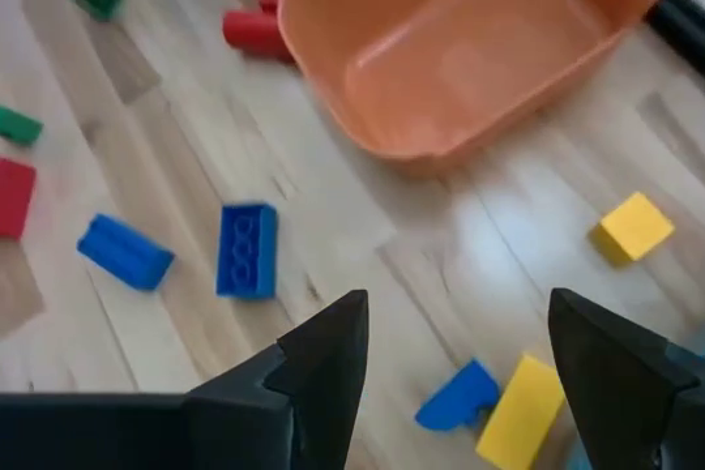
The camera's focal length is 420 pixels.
Working up from the photo's lower edge, would the red block at (13,175) be met later than the red cylinder at (248,26)?
=> no
If we keep only the pixel columns to the left of the red cylinder at (248,26)'s center, is the yellow cube at (635,227)'s center kept?
=> no
Packing a shelf left to right in the order shown in the photo, does the yellow cube at (635,227) go in after or before the blue block at (118,248)?
=> after
One person says the blue block at (118,248) is left of the red cylinder at (248,26) in the camera view; another says right. Which word did the correct person use: right or left?
=> left
Taking the top-left corner as the origin, which would have the minimum y pixel coordinate, the blue block at (118,248) or the red cylinder at (248,26)?
=> the red cylinder
